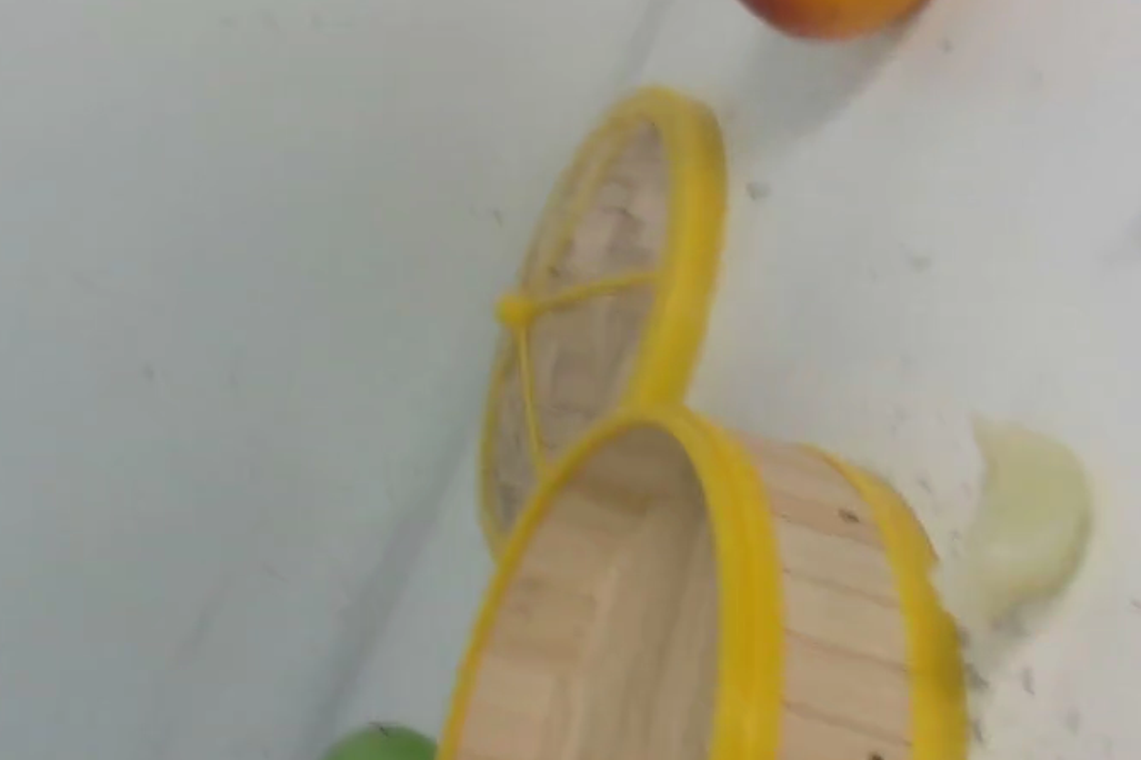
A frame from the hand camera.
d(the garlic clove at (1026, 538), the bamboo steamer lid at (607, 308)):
300 mm
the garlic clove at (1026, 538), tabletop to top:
19 mm
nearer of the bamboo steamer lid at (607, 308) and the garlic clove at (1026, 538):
The garlic clove
